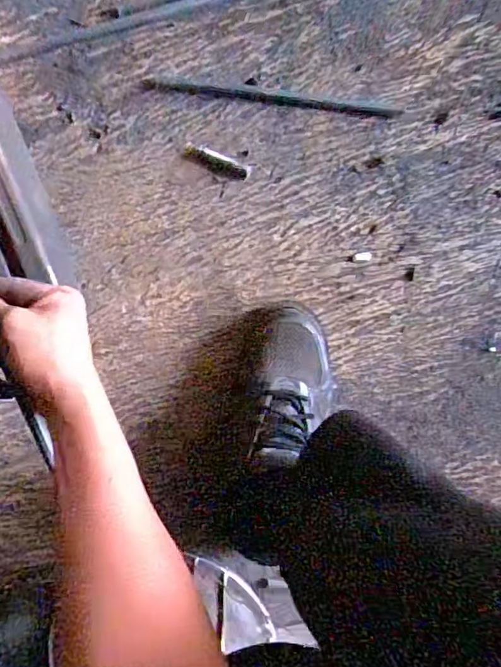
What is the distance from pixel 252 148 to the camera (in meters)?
0.56

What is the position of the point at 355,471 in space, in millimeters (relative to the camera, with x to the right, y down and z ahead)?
(94, 124, 446)

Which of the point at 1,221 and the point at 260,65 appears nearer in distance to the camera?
the point at 1,221

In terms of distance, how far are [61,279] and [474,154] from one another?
1.633 feet

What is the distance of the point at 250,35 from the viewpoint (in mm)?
551

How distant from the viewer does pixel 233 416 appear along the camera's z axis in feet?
1.75

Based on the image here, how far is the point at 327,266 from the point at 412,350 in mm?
148

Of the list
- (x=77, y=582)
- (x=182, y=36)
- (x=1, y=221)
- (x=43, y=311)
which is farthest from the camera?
(x=182, y=36)

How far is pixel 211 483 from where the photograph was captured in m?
0.54

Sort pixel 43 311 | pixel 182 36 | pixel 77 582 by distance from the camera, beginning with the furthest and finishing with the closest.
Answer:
pixel 182 36 → pixel 43 311 → pixel 77 582

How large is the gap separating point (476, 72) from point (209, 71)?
30.9 centimetres

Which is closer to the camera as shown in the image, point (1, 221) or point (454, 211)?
point (1, 221)

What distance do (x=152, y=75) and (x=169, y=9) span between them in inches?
2.90

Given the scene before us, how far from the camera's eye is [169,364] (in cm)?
57.3

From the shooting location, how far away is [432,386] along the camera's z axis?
60.9cm

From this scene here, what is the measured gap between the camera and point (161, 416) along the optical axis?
568mm

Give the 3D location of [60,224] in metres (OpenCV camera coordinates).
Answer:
(-0.209, -0.120, 0.546)

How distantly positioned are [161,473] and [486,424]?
1.300 feet

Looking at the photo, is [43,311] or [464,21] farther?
[464,21]

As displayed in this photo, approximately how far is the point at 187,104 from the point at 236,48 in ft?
0.27

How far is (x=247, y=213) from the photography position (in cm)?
56.7

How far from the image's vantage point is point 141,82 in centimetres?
54.8

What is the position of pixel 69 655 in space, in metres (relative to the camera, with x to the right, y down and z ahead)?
(-0.101, 0.179, 0.276)
